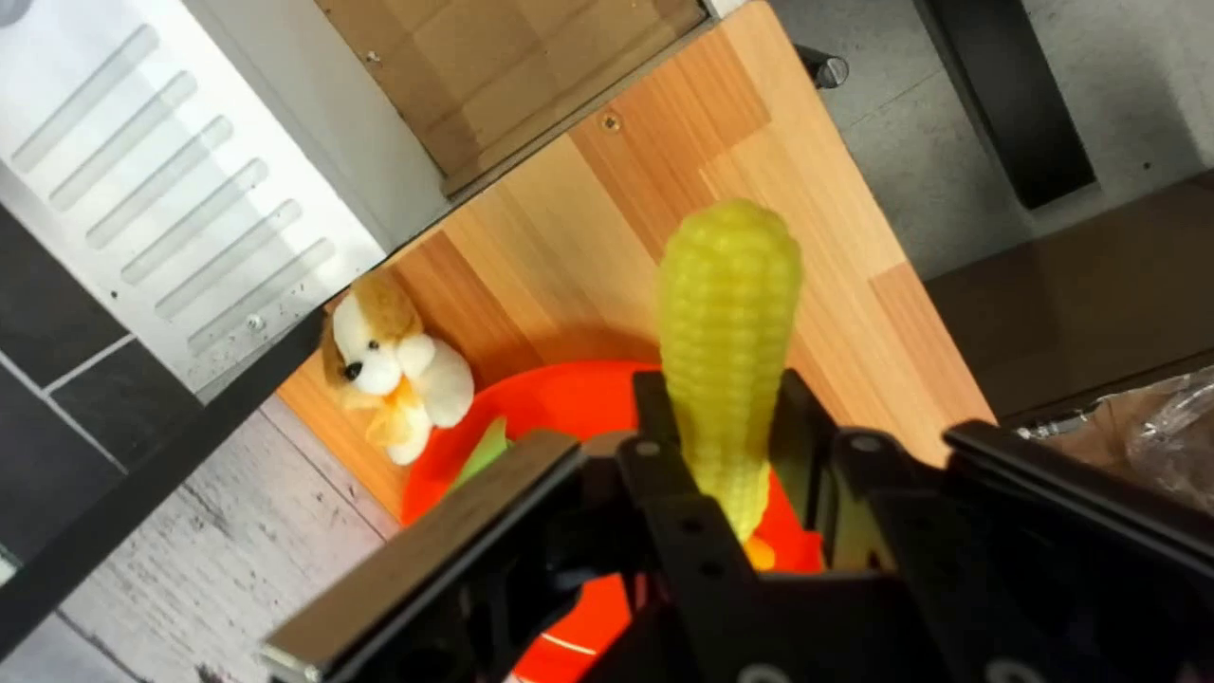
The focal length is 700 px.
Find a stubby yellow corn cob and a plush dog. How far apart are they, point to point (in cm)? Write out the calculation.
Stubby yellow corn cob: at (730, 303), depth: about 13.9 cm
Plush dog: at (379, 366), depth: about 25.3 cm
Offset across the image: about 10.9 cm
Depth offset = 25.3 - 13.9 = 11.4 cm
Straight-line distance = sqrt(offset across the image^2 + depth offset^2) = sqrt(10.9^2 + 11.4^2) = 15.8 cm
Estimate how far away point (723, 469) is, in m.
0.160
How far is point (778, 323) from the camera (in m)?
0.144
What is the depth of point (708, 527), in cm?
9.5
